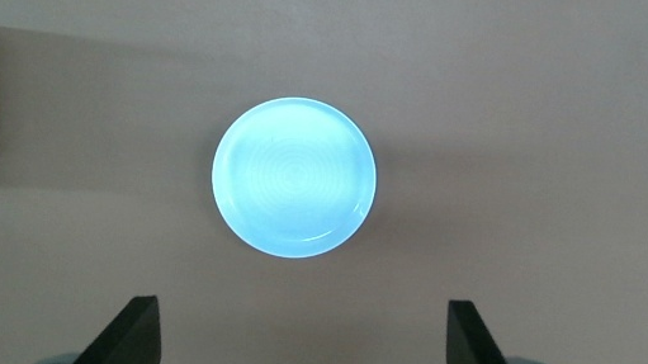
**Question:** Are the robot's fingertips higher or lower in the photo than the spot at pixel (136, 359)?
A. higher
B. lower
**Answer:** A

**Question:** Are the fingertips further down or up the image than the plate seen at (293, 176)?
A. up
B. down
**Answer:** B

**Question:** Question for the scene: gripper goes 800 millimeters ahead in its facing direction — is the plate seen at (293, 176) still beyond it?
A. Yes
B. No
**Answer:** B

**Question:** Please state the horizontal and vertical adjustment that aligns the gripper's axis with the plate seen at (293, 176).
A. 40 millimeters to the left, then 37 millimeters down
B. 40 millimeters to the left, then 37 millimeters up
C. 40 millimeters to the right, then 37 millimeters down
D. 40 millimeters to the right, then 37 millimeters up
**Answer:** A

